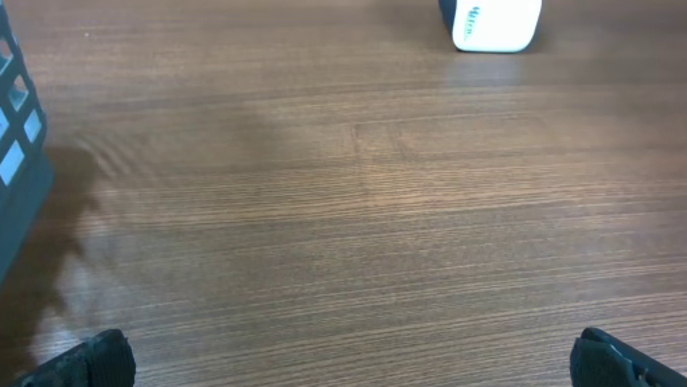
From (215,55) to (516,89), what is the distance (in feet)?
0.984

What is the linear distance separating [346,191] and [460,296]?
109mm

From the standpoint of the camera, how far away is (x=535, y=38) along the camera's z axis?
19.58 inches

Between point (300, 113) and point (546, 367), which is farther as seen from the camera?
point (300, 113)

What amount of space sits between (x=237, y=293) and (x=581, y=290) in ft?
0.686

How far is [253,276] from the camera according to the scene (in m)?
0.264

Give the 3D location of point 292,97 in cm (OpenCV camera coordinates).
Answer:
(-4.6, -8.6, 39.5)

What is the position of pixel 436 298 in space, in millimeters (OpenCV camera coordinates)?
(55, 63, 257)

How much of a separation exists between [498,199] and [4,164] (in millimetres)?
307

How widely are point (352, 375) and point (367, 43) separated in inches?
14.05

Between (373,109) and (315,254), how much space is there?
0.166 metres

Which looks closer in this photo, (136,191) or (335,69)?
(136,191)

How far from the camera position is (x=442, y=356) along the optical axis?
9.14 inches

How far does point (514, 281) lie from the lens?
0.267 m

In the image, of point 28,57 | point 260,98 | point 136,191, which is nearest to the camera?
point 136,191

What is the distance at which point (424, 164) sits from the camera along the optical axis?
1.112 feet

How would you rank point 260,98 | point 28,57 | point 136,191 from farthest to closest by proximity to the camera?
1. point 28,57
2. point 260,98
3. point 136,191

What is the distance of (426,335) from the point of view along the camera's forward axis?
0.240 m

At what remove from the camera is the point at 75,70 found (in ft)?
1.358

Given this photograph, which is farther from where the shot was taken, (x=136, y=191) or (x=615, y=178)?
(x=615, y=178)

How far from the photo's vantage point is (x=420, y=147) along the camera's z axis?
0.353m

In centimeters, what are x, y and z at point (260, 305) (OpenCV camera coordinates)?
(-4.7, 6.4, 25.0)

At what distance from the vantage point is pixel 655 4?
582 millimetres
